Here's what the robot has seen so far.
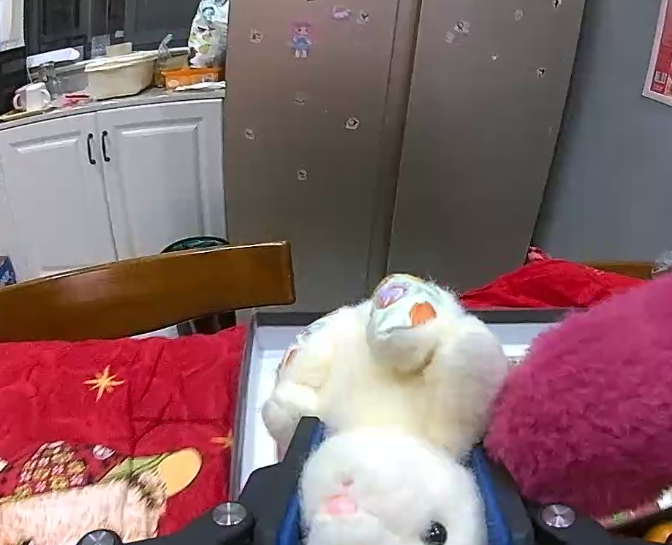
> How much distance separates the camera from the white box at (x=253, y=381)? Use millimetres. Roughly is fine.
318 millimetres
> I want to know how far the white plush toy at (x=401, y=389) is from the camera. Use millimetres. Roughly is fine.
102 millimetres
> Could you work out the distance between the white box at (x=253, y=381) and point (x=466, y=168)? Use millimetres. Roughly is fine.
1003 millimetres
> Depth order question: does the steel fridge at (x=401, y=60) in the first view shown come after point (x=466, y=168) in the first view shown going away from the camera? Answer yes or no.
no
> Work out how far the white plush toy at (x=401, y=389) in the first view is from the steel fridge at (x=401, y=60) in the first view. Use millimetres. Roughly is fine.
1049 millimetres
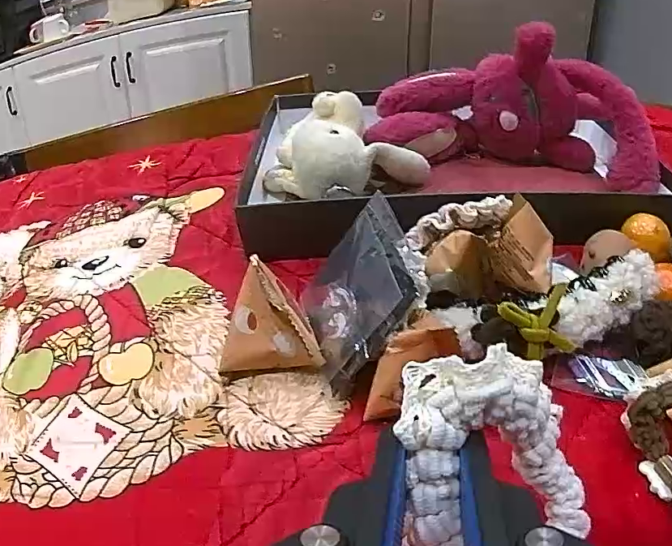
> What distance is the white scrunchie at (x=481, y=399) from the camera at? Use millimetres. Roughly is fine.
109 millimetres
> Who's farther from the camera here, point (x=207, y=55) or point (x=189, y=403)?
point (x=207, y=55)
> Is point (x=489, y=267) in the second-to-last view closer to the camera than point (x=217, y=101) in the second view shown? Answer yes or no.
no
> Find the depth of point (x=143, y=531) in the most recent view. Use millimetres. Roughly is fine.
173 millimetres
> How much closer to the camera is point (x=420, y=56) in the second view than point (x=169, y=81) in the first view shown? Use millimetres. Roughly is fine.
241 millimetres
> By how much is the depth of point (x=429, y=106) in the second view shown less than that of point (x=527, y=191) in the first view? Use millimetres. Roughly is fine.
838 millimetres
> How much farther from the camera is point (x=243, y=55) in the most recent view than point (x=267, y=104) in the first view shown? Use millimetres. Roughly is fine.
504 millimetres
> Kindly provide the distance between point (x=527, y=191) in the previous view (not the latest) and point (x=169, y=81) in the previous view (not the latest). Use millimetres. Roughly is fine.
1259 millimetres
